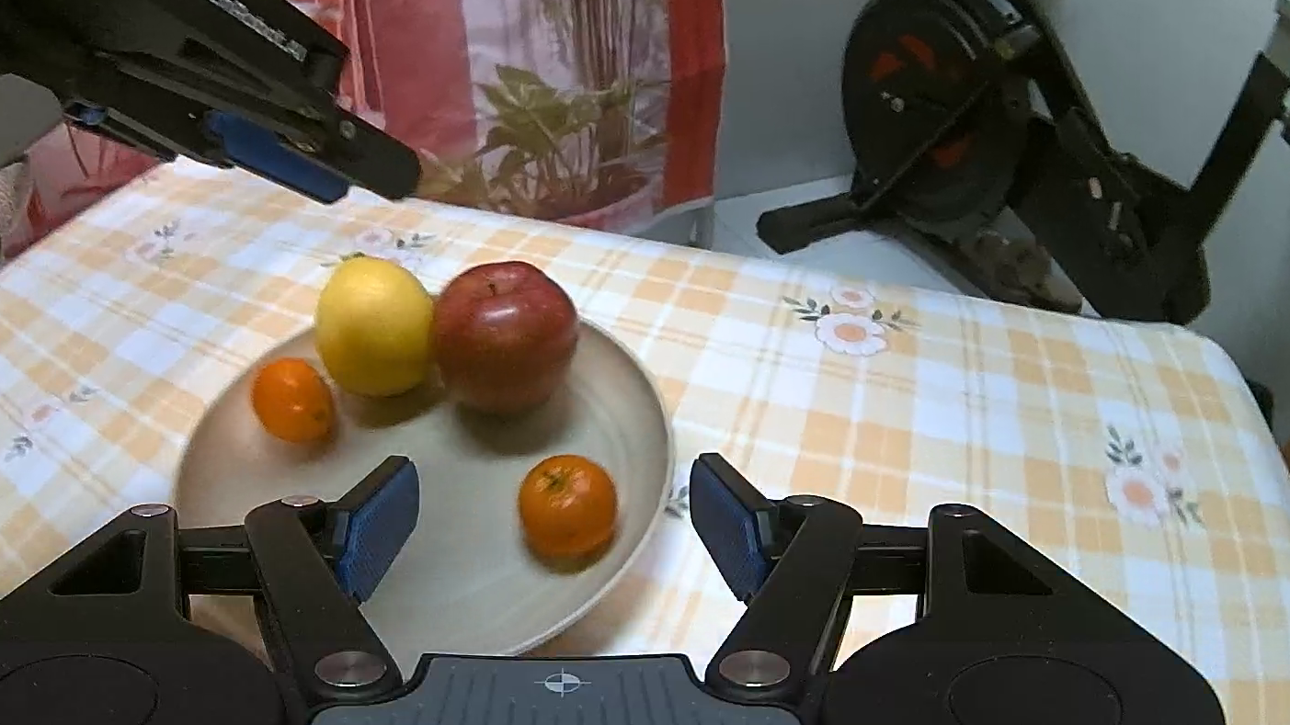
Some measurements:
[INFO] nearer of the plate @ (x=465, y=587) and the red apple @ (x=506, y=325): the plate
[INFO] gripper opening for the small orange @ (x=567, y=496): 33 mm
[INFO] the lemon @ (x=373, y=317)/the small orange @ (x=567, y=496) closer to camera: the small orange
[INFO] required jaw opening for the red apple @ (x=506, y=325): 57 mm
